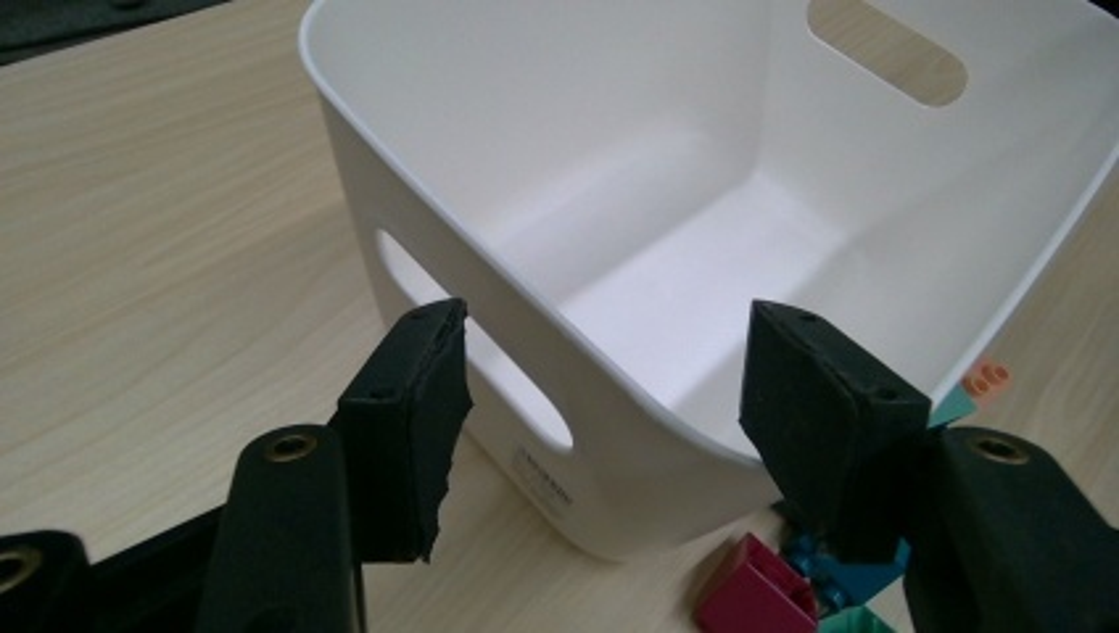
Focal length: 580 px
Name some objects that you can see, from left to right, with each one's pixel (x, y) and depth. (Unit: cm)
white plastic bin: [610, 188], 32.6 cm
red toy block: [753, 592], 20.8 cm
blue toy block: [837, 586], 22.1 cm
red toy block: [985, 381], 27.7 cm

